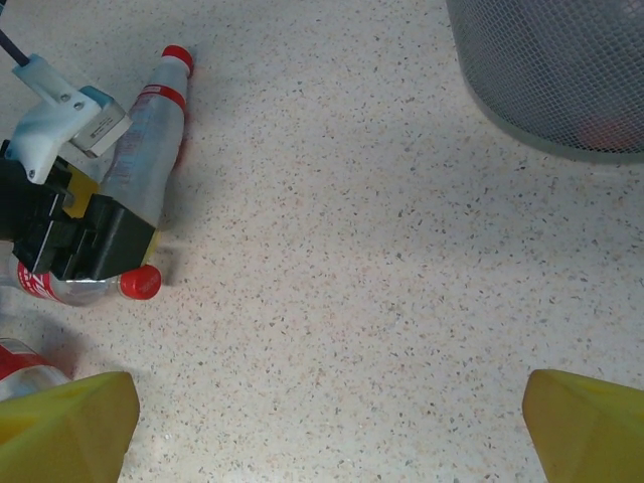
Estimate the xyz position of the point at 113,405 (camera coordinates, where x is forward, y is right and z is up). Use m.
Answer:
(0.084, -0.045, -0.034)

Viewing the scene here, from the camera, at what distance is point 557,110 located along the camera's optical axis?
21.3cm

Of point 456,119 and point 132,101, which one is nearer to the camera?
point 456,119

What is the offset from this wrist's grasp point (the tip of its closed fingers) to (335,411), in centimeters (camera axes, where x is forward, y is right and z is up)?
(17.5, 0.7, -7.8)

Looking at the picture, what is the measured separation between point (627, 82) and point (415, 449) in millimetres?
225

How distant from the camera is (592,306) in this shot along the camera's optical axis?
0.229 meters

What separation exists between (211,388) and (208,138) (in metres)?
0.233

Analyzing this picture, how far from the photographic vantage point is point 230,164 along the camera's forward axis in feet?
1.201

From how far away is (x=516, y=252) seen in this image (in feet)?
0.828

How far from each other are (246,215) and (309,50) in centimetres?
16.8

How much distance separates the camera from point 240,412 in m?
0.294

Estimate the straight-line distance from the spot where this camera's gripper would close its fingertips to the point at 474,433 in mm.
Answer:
183

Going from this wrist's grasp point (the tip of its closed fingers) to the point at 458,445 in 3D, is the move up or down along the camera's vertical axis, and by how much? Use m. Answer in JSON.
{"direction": "down", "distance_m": 0.085}

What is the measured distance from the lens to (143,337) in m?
0.349

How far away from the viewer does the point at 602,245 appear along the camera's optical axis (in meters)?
0.235

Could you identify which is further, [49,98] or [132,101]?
[132,101]

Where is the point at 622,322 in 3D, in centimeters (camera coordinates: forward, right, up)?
(22.1, 16.9, -4.4)

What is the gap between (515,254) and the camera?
9.93 inches

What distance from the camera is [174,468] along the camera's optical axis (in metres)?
0.301

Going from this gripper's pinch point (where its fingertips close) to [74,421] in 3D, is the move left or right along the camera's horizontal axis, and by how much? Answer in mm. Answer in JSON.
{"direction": "left", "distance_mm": 47}

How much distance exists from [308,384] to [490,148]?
0.212m

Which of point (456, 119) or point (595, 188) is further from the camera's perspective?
point (456, 119)

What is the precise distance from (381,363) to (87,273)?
0.699 ft

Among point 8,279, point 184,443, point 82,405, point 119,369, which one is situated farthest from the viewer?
point 8,279

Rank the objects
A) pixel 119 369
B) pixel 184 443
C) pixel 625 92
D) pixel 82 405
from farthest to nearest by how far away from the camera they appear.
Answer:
pixel 119 369, pixel 184 443, pixel 625 92, pixel 82 405

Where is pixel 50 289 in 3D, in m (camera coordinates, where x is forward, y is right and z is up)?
(0.330, -0.231, -0.037)

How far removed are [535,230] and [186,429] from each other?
0.293 metres
